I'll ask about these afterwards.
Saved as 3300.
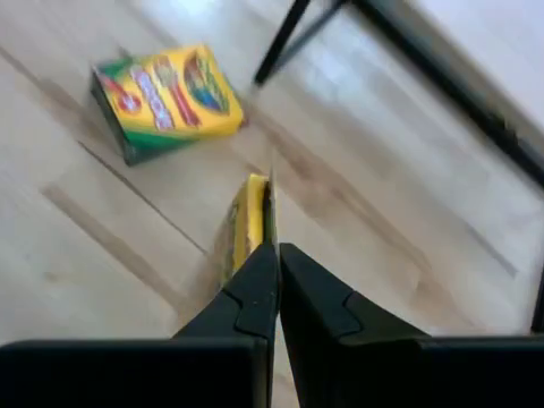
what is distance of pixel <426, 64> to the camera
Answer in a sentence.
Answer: Relative to the camera, pixel <426, 64> sits at a depth of 47 centimetres.
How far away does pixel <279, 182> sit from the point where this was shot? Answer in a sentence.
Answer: Along the camera's viewing axis, pixel <279, 182> is 33 centimetres out.
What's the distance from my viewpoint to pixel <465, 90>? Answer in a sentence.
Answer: Pixel <465, 90> appears at a camera distance of 47 centimetres.
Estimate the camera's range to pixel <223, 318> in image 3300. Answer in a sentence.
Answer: The range from the camera to pixel <223, 318> in image 3300 is 6 centimetres.
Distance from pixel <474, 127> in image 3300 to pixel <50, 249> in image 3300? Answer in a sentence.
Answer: Measured in 3D, the distance from pixel <50, 249> in image 3300 to pixel <474, 127> in image 3300 is 49 centimetres.
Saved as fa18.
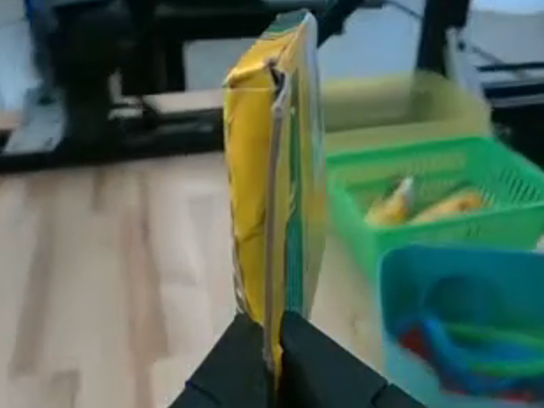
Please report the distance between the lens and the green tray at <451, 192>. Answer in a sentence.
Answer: The picture puts the green tray at <451, 192> at a depth of 50 centimetres.
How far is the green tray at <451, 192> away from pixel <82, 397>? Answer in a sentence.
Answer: From the green tray at <451, 192> to pixel <82, 397> it is 34 centimetres.
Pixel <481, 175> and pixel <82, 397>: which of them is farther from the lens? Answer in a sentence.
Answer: Of pixel <481, 175> and pixel <82, 397>, the more distant from the viewpoint is pixel <481, 175>.
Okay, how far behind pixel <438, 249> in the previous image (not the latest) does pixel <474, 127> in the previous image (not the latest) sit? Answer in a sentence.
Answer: With pixel <438, 249> in the previous image (not the latest) set to zero depth, pixel <474, 127> in the previous image (not the latest) sits at 9 centimetres.
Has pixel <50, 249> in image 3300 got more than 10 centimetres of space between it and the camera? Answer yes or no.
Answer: yes
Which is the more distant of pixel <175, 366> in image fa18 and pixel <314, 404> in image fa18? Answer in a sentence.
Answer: Of the pair pixel <175, 366> in image fa18 and pixel <314, 404> in image fa18, the one farther out is pixel <175, 366> in image fa18.
